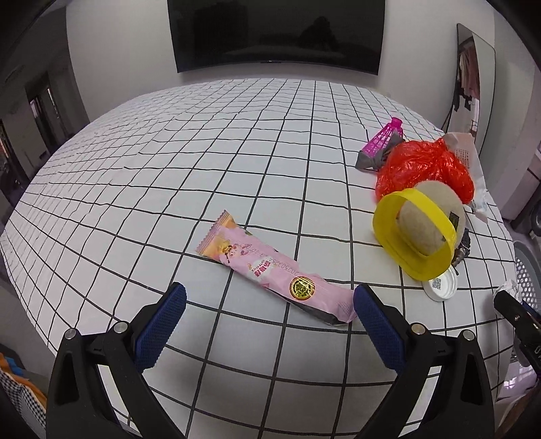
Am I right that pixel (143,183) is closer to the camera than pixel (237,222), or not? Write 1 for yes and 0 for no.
0
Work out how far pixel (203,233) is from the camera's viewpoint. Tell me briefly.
180 mm from the camera.
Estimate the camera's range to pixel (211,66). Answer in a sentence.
Its depth is about 1088 mm.
